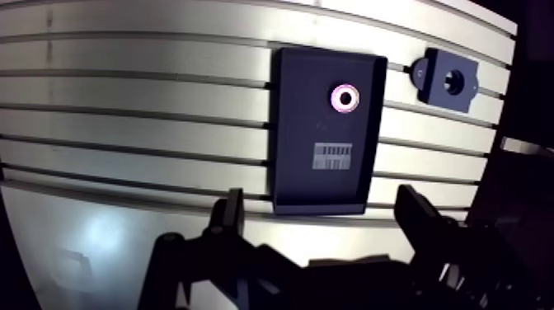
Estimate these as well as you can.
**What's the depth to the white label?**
Roughly 40.2 cm

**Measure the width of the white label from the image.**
Roughly 3.4 cm

